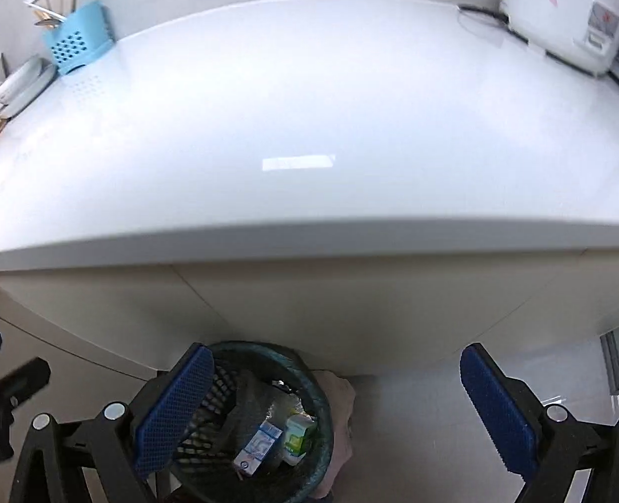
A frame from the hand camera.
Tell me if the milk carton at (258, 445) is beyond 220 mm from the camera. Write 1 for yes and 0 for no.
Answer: 1
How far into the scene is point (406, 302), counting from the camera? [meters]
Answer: 0.306 m
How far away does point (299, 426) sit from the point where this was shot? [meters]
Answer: 0.537 m
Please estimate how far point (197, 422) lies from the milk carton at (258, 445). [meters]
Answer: 0.121 m
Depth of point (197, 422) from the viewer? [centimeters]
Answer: 48.4 cm
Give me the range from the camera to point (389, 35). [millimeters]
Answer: 298 mm
